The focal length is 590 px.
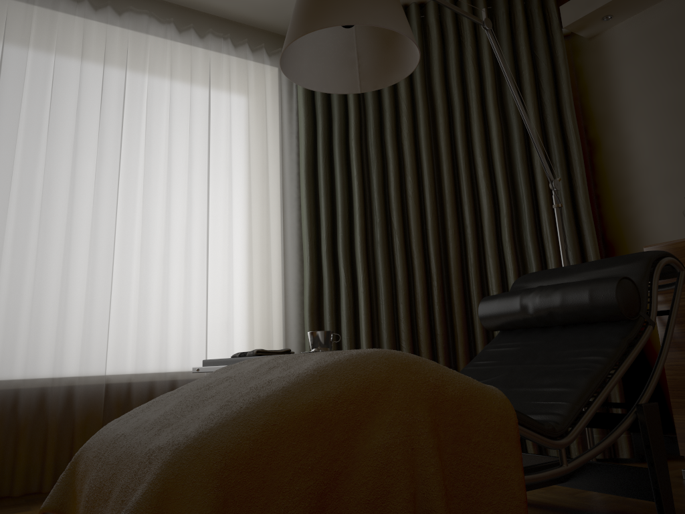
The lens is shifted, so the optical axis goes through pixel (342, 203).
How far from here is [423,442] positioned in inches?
45.7

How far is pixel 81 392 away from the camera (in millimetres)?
2497

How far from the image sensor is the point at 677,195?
2804mm

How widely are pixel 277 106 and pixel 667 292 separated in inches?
86.8

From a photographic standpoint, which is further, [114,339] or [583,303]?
[114,339]

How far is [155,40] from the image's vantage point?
10.2ft

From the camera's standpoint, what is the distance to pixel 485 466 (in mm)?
1241

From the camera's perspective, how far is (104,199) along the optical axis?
2.76 m

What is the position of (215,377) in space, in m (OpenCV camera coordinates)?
(-0.31, 0.42, 1.44)

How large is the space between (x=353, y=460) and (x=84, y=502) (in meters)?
0.54

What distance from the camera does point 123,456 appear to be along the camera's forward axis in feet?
3.64

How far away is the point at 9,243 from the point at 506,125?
248 cm

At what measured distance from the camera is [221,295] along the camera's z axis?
299cm

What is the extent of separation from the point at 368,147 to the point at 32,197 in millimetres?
1676

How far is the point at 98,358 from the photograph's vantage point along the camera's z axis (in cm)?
258

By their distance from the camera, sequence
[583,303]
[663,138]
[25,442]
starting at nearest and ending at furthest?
[583,303] → [25,442] → [663,138]

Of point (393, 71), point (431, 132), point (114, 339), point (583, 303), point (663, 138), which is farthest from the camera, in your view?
point (431, 132)

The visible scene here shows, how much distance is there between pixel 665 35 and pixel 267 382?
2761 mm

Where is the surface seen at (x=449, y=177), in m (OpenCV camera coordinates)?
(0.57, -0.14, 3.16)

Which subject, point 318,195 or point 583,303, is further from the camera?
point 318,195

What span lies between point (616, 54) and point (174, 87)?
2353mm

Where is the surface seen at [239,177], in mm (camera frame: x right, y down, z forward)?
(-561, -145, 3206)

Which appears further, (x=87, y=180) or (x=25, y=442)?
(x=87, y=180)
